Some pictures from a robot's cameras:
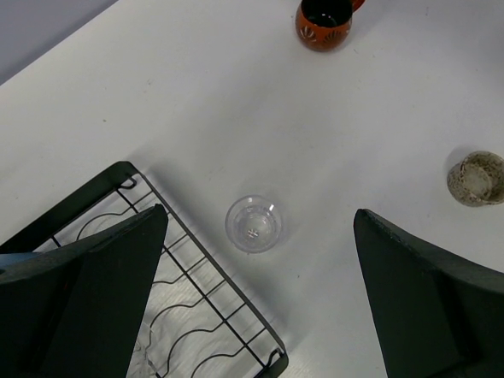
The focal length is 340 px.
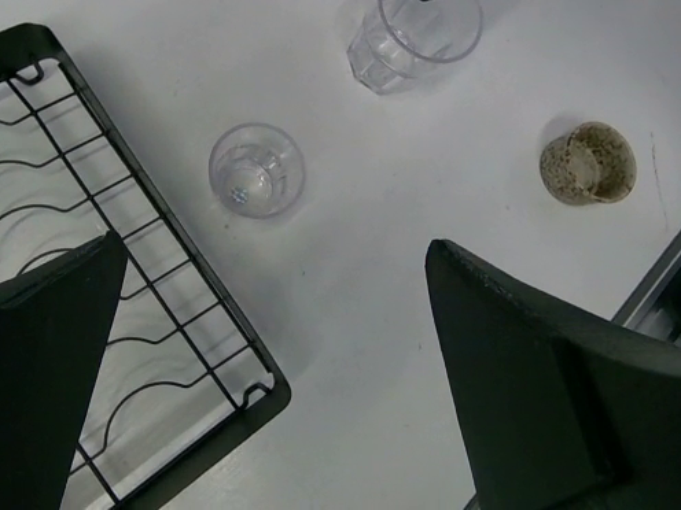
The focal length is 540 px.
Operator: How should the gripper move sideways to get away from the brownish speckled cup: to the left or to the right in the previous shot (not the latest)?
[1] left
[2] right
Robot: 1
